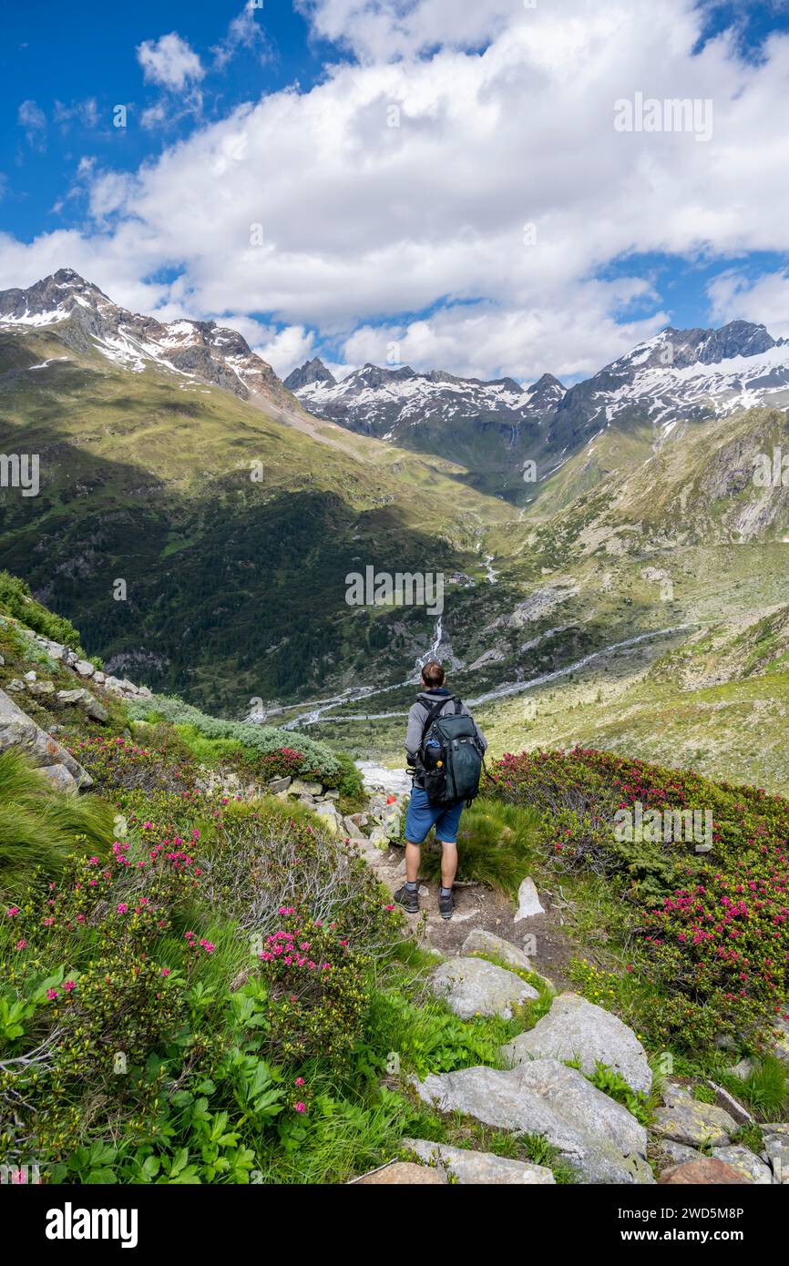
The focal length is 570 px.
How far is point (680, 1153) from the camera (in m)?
4.520
